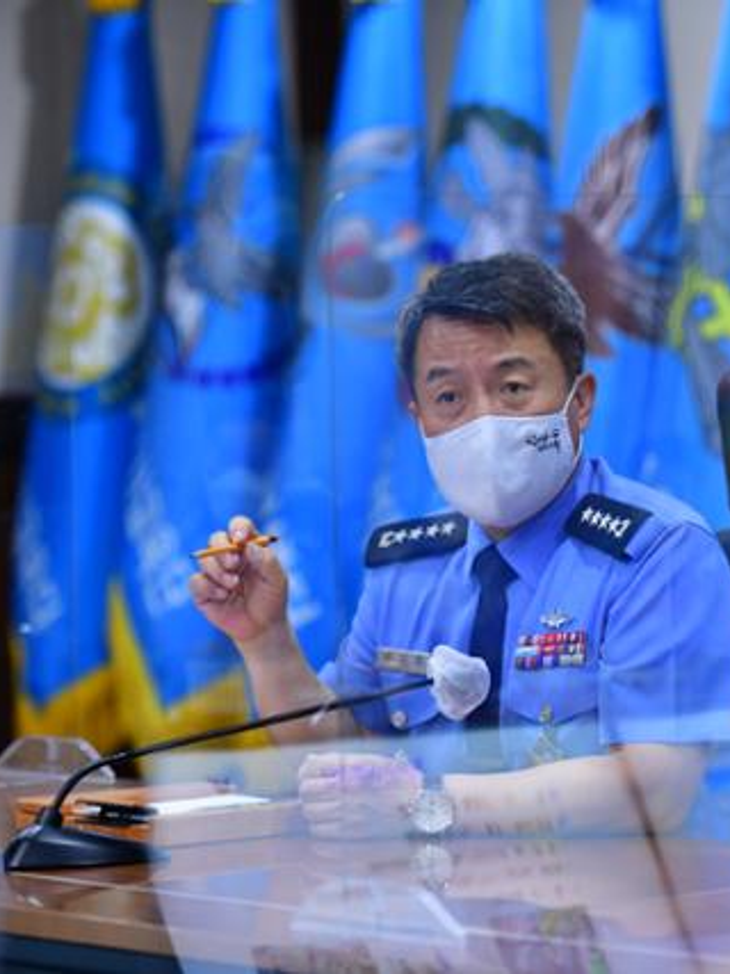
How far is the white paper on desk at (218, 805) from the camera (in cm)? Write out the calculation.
Endpoints: (153, 813), (268, 799)
Actual size: about 13.7 cm
Size in pixels = sqrt((268 - 153)^2 + (813 - 799)^2) = 116 px
Focal length: about 4630 px
Depth = focal length * actual size / size in pixels = 4630 * 13.7 / 116 = 546.8 cm
